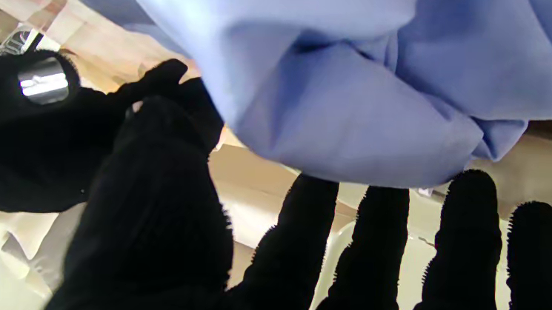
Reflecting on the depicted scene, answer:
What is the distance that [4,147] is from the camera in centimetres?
18.1

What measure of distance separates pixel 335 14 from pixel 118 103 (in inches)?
6.42

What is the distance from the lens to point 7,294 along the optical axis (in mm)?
763

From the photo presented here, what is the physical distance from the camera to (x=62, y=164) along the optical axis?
0.19 metres

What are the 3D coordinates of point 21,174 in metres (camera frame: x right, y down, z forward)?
(-0.111, 0.008, 0.186)

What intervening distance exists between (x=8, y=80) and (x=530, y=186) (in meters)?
0.23

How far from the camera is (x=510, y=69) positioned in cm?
9.7

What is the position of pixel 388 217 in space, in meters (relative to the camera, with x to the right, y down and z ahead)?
(0.039, 0.021, 0.137)

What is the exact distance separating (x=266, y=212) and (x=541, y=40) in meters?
0.47

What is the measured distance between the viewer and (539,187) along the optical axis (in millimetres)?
171

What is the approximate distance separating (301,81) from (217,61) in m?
0.02

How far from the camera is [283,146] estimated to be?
84 millimetres

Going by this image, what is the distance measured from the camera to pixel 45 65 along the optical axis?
17.6 cm

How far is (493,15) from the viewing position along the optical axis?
9.1 cm

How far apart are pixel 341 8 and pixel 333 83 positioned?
0.049 feet

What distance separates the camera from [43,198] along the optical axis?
192 millimetres

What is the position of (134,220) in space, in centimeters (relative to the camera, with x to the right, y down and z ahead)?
(-2.2, 1.0, 6.5)

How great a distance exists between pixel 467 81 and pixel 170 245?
8.3cm
